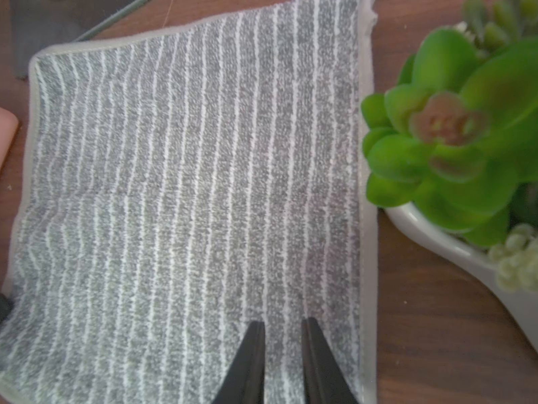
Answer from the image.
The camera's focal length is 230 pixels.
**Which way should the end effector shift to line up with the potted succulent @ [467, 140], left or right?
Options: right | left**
right

